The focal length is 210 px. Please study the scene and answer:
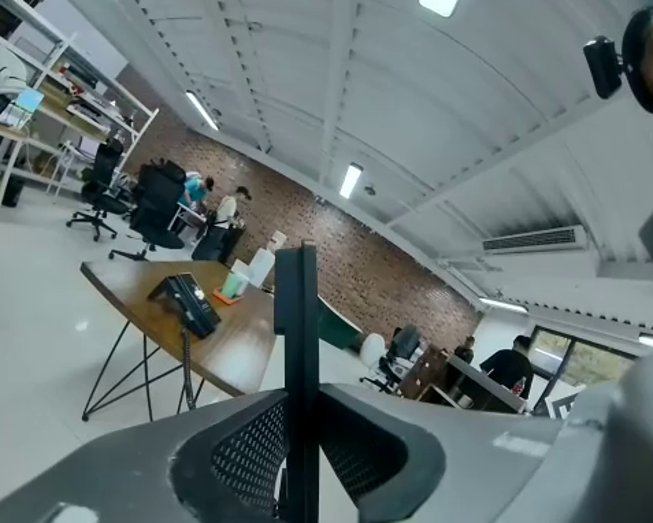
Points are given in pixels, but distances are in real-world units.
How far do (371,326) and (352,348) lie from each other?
1.897ft

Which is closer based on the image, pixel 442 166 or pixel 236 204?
pixel 442 166

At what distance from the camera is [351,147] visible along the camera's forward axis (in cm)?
281.7

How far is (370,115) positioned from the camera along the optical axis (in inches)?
82.27

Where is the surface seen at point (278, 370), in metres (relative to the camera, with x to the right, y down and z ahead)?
(-0.434, 1.041, 1.780)

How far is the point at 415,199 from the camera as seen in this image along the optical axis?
10.321ft

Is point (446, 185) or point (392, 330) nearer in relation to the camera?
point (446, 185)

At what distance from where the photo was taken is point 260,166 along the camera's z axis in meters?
4.047

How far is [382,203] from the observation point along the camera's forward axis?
3.896 m

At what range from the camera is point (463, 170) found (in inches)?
80.90

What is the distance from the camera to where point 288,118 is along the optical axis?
2858mm

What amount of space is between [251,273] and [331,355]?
1.929m

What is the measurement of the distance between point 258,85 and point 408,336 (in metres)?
4.105

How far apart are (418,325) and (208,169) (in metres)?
5.615

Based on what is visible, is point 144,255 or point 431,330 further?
point 431,330

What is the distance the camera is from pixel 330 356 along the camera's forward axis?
2960 millimetres

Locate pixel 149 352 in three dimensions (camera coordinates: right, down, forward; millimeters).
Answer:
(-1090, 572, 939)

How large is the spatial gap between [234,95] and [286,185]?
1940 millimetres

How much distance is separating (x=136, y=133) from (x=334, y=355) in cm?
488.3

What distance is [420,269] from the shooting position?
167.01 inches

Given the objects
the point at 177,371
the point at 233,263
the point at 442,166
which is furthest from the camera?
the point at 233,263

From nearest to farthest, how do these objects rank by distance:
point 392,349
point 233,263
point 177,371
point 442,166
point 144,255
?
point 177,371 → point 144,255 → point 442,166 → point 392,349 → point 233,263

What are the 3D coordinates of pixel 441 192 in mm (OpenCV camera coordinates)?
(1444, -860, 2434)
